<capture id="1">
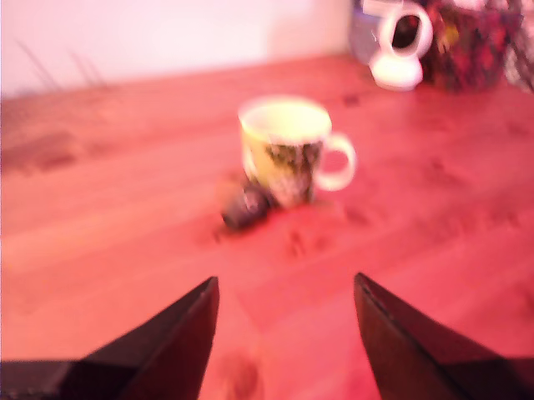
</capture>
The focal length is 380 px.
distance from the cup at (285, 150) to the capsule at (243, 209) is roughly 6 centimeters
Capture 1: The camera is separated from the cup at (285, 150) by 32 centimeters.
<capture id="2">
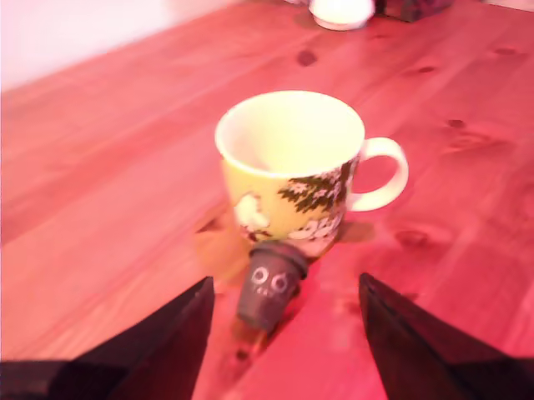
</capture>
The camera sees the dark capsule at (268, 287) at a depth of 20 centimeters.
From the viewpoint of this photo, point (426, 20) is 52 centimeters away.
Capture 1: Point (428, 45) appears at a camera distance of 62 centimeters.
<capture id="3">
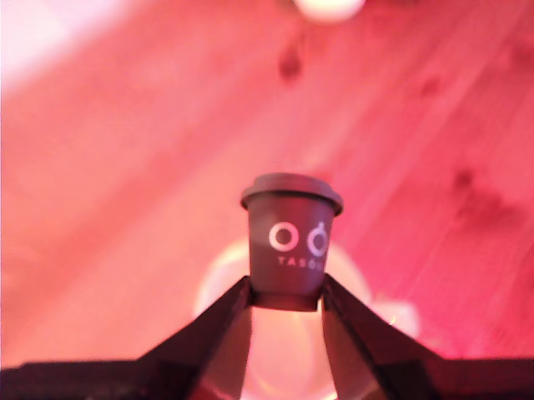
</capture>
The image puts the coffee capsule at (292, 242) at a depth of 11 centimeters.
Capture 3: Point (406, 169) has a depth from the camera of 32 centimeters.
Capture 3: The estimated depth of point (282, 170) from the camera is 32 centimeters.
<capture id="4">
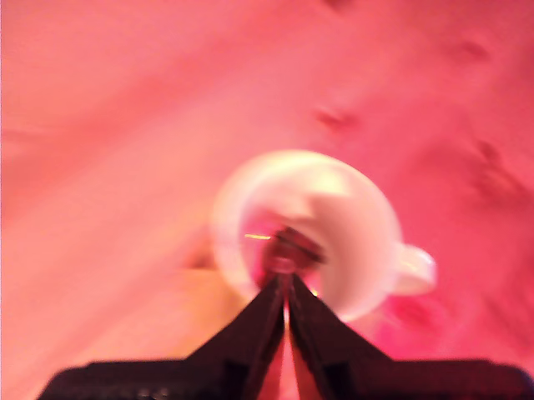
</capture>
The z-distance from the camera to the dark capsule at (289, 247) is 23 centimeters.
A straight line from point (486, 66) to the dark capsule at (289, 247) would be 26 centimeters long.
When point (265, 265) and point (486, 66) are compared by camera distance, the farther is point (486, 66).
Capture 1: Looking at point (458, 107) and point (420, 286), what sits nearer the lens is point (420, 286).
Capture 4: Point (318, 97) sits 31 centimeters from the camera.
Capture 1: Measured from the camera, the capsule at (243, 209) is 33 centimeters away.
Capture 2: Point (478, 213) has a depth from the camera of 27 centimeters.
